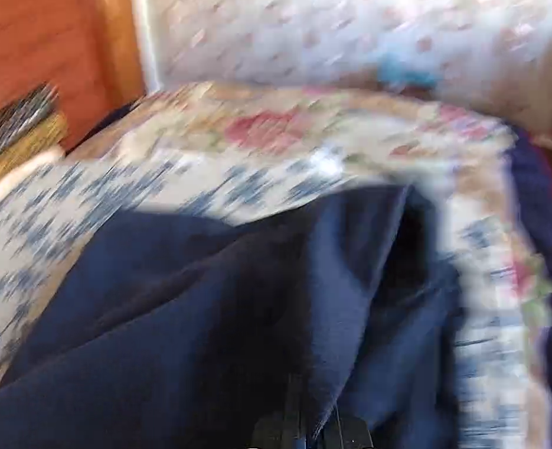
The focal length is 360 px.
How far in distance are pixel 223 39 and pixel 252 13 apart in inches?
9.29

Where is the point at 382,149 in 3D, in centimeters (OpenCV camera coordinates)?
(27.8, -20.6, 97.1)

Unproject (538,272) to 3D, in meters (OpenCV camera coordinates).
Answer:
(0.480, 0.067, 0.571)

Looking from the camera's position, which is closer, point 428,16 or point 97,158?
point 97,158

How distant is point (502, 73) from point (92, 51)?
5.877 feet

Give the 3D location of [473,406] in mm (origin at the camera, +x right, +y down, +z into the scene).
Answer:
(92, 82, 144)

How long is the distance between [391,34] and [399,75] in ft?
0.78

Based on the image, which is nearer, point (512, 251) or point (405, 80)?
point (512, 251)

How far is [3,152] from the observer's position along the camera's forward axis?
0.37 m

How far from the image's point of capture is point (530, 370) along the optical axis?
0.42 meters

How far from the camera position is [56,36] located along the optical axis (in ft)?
3.11

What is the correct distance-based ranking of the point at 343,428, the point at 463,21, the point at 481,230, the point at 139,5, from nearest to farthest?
the point at 343,428 → the point at 481,230 → the point at 463,21 → the point at 139,5

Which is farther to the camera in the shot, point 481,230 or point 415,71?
point 415,71

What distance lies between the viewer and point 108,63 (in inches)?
48.15

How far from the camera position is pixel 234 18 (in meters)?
1.86

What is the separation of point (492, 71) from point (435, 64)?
288mm

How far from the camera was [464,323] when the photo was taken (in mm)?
180

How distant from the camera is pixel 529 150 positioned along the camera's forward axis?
3.304ft

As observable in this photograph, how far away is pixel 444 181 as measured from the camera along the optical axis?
84.1cm

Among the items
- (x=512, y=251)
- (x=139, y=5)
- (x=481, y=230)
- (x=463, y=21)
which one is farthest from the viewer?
(x=139, y=5)

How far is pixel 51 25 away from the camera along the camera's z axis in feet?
2.98

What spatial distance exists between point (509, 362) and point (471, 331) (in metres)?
0.03

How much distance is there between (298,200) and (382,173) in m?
0.58
